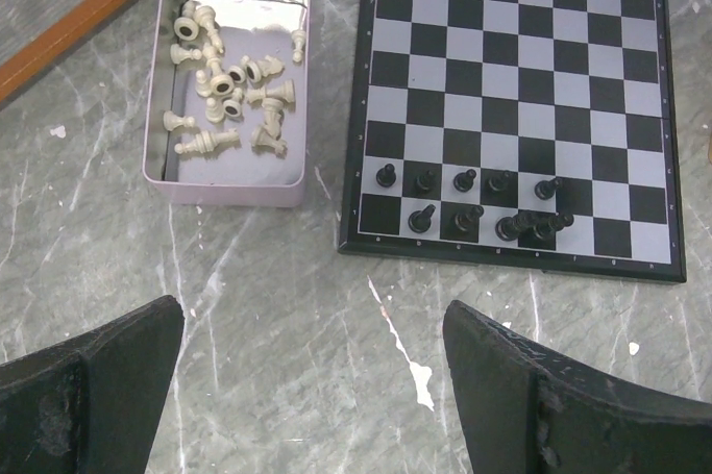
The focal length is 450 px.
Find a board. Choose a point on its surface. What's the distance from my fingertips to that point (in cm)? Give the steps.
Where the fingertips would meet: at (310, 305), depth ≈ 14.9 cm
Board: at (513, 88), depth ≈ 38.0 cm
Ahead = object depth - fingertip depth = 38.0 - 14.9 = 23.1 cm
Right of the fingertips ≈ 16.3 cm
Down from the fingertips ≈ -15.8 cm
Total distance = √(ahead² + right² + down²) = √(23.1² + 16.3² + (-15.8)²) = 32.4 cm
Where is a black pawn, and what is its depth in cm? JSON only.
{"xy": [387, 176], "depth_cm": 35.0}
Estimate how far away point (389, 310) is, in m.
0.356
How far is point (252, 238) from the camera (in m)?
0.362
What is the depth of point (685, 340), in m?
0.364
